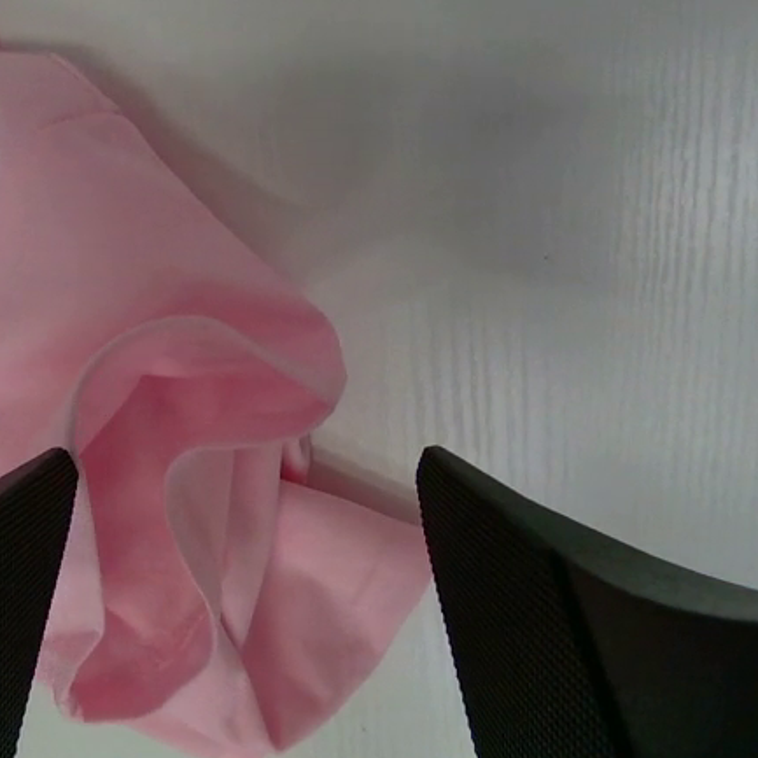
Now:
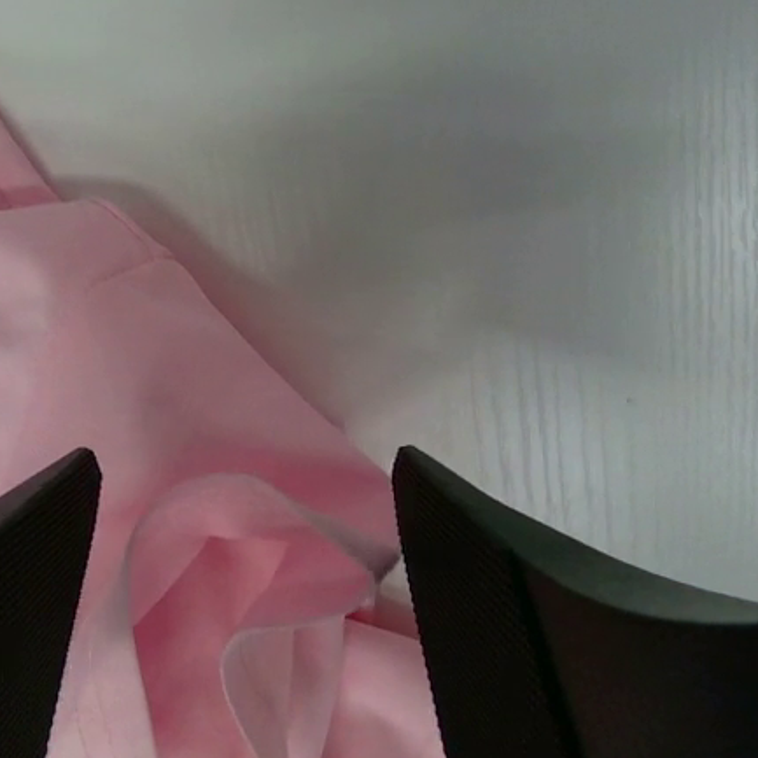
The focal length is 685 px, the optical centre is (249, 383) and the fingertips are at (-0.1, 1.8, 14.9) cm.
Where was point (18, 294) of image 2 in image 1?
out of view
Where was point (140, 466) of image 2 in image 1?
[88, 303]
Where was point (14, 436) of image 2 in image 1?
out of view
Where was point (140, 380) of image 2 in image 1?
[90, 220]
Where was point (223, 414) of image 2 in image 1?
[171, 255]
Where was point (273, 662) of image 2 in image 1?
[213, 498]
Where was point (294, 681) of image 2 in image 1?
[231, 522]
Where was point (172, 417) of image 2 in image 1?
[123, 257]
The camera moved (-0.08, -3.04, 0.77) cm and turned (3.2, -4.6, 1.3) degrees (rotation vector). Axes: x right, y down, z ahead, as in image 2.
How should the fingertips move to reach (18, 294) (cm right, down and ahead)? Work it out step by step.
In image 1: out of view, so can't triangulate
Depth ≈ 18.0 cm
Right of the camera = (x − centre x) × depth ÷ focal length = (18 − 249) × 18.0 ÷ 685 = -6.1 cm
Down from the camera = (y − centre y) × depth ÷ focal length = (294 − 383) × 18.0 ÷ 685 = -2.3 cm
From the fingertips = (right, down, depth) − fingertips = (-6.1, -2.3, 18.0) − (-0.1, 1.8, 14.9) = (-6.0, -4.1, 3.1) cm
Would the fingertips close on that exact spot? no
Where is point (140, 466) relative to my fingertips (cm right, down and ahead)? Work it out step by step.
In image 1: (88, 303)
Lens distortion: small
Without the rotation = (88, 303) rotated by (-3.2, 4.6, -1.3) degrees = (144, 345)
Parallax in y = 345 − 466 = -121 px
Pixels from centre = 345 − 383 = -38 px
Depth = (focal length × move down − pixels from centre × move ahead) ÷ parallax = (685 × (-3.04) − (-38) × 0.77) ÷ (-121) = (-2082.4 − (-29.26)) ÷ (-121) = -2053.14 ÷ (-121) = 17.0 cm
Right of the camera = (x − centre x) × depth ÷ focal length = (140 − 249) × 17.0 ÷ 685 = -2.7 cm
Down from the camera = (y − centre y) × depth ÷ focal length = (466 − 383) × 17.0 ÷ 685 = 2.1 cm
From the fingertips = (right, down, depth) − fingertips = (-2.7, 2.1, 17.0) − (-0.1, 1.8, 14.9) = (-2.6, 0.3, 2.1) cm
Would the fingertips close on that exact spot? maybe
